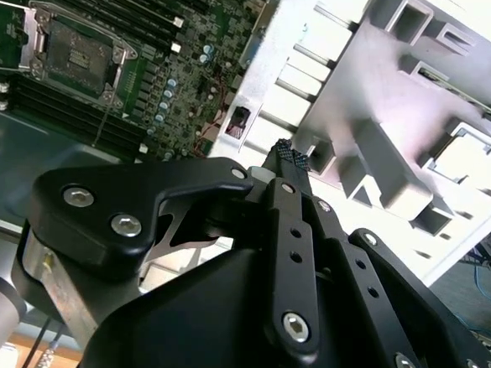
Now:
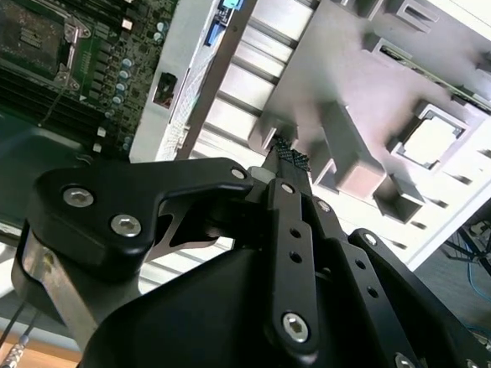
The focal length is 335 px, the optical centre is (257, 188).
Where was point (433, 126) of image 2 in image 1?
[464, 143]
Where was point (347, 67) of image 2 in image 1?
[382, 87]
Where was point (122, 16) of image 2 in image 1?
[171, 39]
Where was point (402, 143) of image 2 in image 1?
[433, 159]
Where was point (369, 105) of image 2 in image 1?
[402, 122]
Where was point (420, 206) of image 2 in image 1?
[449, 219]
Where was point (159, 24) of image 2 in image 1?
[206, 47]
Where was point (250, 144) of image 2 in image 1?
hidden
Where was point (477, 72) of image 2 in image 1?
out of view
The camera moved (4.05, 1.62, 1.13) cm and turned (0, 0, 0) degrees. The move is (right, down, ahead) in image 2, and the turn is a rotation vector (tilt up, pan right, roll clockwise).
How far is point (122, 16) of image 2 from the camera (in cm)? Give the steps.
In image 1: (171, 39)
Lens distortion: small
Without the rotation = (171, 39) rotated by (0, 0, 0) degrees = (171, 39)
Parallax in x = 171 − 122 = 49 px
Pixels from centre = 171 − 257 = -86 px
Depth = (focal length × move right − pixels from centre × move ahead) ÷ parallax = (335 × 4.05 − (-86) × 1.13) ÷ 49 = (1356.75 − (-97.18)) ÷ 49 = 1453.93 ÷ 49 = 29.7 cm
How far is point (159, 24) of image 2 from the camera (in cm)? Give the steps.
In image 1: (206, 47)
Lens distortion: small
Without the rotation = (206, 47) rotated by (0, 0, 0) degrees = (206, 47)
Parallax in x = 206 − 159 = 47 px
Pixels from centre = 206 − 257 = -51 px
Depth = (focal length × move right − pixels from centre × move ahead) ÷ parallax = (335 × 4.05 − (-51) × 1.13) ÷ 47 = (1356.75 − (-57.63)) ÷ 47 = 1414.38 ÷ 47 = 30.1 cm
